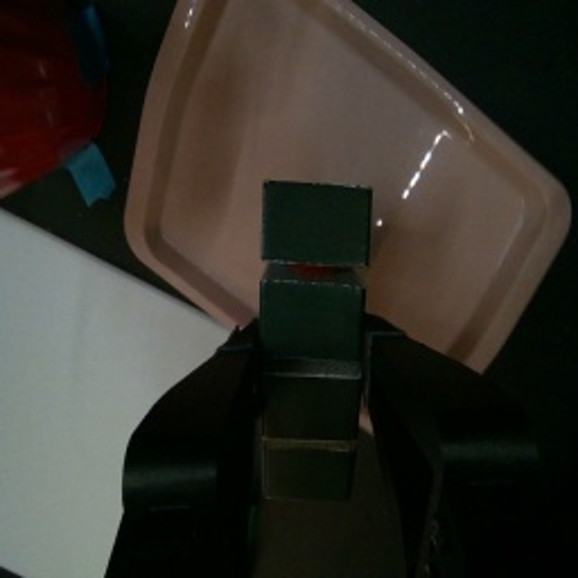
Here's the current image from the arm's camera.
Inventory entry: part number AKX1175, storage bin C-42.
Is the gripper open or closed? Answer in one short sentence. The gripper is partly closed, with its fingers on either side of the dark green blocks.
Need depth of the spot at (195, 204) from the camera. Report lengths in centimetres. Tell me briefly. Looks like 23.0 cm.
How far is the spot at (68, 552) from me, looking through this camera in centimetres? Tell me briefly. 35.2 cm or so.
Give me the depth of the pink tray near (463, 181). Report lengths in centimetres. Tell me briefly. About 19.8 cm.
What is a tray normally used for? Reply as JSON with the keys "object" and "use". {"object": "tray", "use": "holding or carrying items"}
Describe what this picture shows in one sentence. A dim view from above shows black gripper fingers around a column of dark green blocks, with a pinkish tray, a white surface and part of a red object with blue tape nearby.
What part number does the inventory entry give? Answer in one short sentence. The part number is AKX1175.
